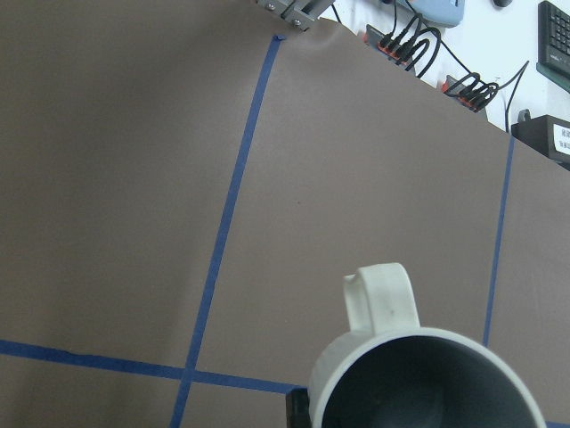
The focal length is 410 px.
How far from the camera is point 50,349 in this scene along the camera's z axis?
0.324 metres

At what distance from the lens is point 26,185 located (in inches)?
12.84

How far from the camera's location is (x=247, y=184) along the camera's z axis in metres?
0.415

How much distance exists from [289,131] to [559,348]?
549 mm

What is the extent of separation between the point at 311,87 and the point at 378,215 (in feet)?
0.544

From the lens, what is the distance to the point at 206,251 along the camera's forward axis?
1.278 ft

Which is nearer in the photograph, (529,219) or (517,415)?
(517,415)

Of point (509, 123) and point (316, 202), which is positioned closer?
point (316, 202)

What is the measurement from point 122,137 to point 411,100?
0.358 meters

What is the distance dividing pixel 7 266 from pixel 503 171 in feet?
2.024

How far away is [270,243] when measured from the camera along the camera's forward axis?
1.384 feet

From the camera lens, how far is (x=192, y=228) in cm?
38.6

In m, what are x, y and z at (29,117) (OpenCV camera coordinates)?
(-0.205, -0.080, 0.331)

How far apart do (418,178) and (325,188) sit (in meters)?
0.142

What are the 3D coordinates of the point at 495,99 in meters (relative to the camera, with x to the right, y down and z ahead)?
(0.397, -0.221, 0.781)

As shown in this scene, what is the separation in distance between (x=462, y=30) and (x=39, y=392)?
82.2 centimetres

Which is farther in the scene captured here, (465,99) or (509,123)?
(509,123)

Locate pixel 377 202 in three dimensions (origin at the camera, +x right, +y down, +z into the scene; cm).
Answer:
(10.9, -1.6, 49.1)

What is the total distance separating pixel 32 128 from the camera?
332 mm

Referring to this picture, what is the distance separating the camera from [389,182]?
503mm

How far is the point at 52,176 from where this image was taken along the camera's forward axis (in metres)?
0.336

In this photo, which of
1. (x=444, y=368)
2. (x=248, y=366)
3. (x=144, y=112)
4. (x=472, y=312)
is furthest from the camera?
(x=472, y=312)

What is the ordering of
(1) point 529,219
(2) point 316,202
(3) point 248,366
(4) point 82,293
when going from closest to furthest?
(4) point 82,293 < (3) point 248,366 < (2) point 316,202 < (1) point 529,219
